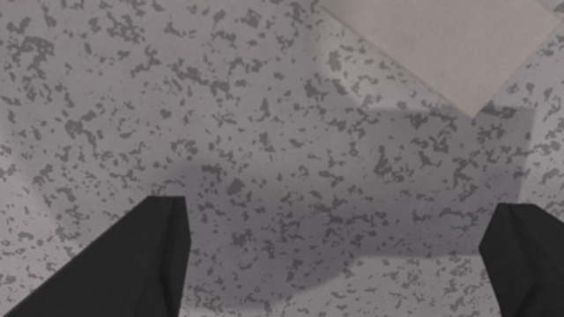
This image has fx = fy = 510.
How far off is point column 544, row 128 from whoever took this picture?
13.3 cm
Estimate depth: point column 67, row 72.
12.9 cm
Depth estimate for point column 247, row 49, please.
12.5 cm
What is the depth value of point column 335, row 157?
13.7 cm
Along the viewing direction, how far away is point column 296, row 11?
12.1 cm
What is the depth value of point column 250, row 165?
13.9 cm
